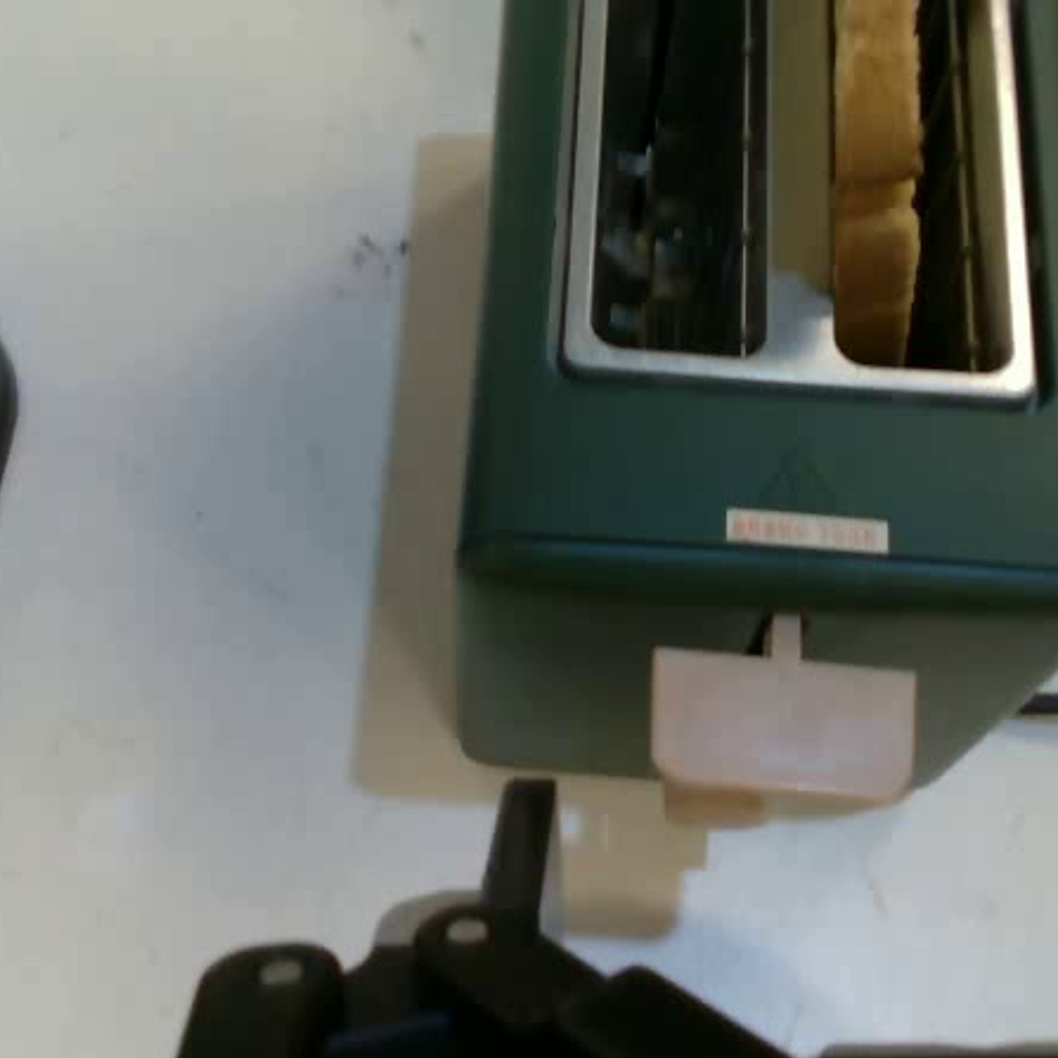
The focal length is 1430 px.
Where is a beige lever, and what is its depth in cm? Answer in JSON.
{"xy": [779, 727], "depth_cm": 26.7}
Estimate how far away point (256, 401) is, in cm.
45.1
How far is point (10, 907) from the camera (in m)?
0.387
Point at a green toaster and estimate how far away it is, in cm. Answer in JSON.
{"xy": [798, 507], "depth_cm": 26.7}
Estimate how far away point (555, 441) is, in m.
0.270
